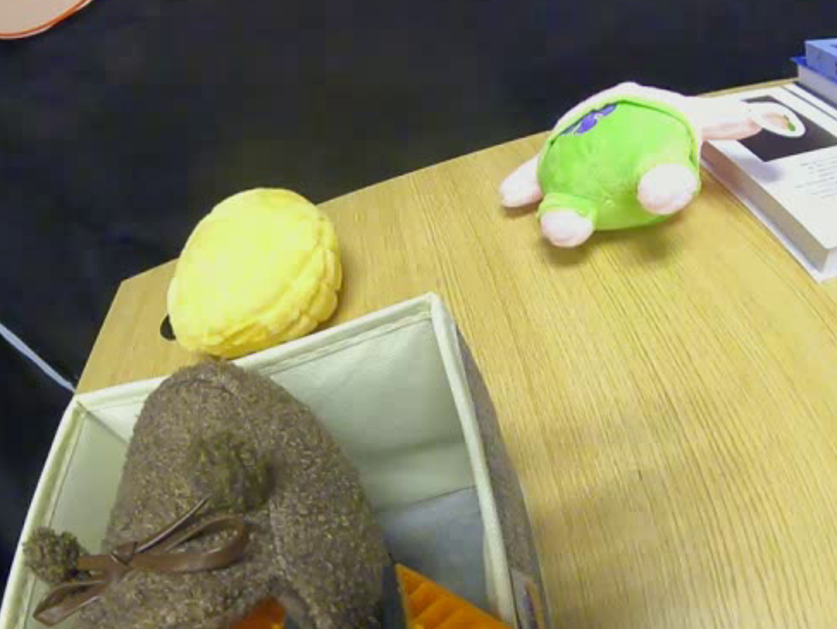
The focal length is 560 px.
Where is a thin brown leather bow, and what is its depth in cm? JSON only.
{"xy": [154, 557], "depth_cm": 12.3}
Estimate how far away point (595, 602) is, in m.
0.247
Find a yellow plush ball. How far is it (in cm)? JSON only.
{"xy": [252, 295], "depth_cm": 43.0}
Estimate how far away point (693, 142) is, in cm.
33.5
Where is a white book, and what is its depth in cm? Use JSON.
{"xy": [803, 161], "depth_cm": 34.3}
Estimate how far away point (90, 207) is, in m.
0.769
